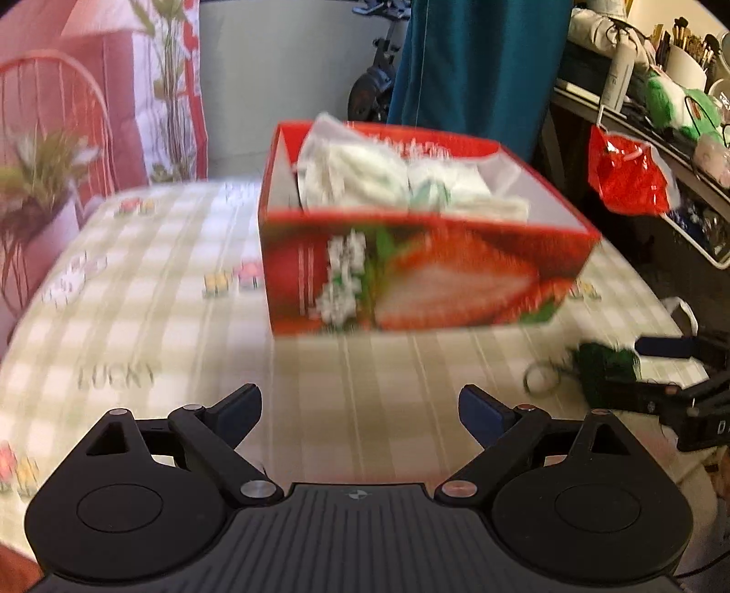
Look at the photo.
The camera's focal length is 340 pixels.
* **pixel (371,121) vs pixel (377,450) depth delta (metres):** 1.299
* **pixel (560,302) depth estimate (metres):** 0.321
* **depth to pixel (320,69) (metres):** 1.609
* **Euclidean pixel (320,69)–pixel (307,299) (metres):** 1.928
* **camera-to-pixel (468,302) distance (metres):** 0.296
